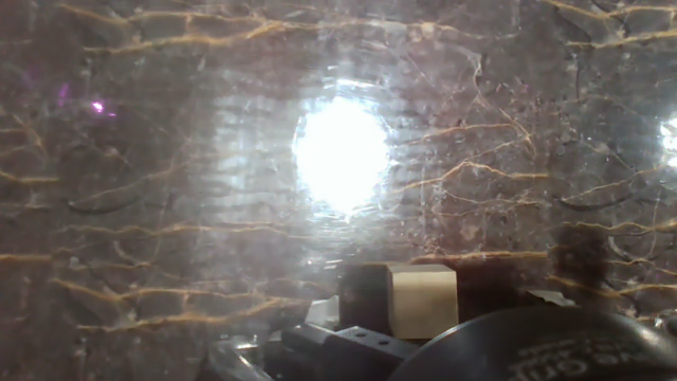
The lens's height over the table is 9.9 inches.
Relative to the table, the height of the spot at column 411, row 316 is 1.2 inches.
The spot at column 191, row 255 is 0.0 inches above the table.
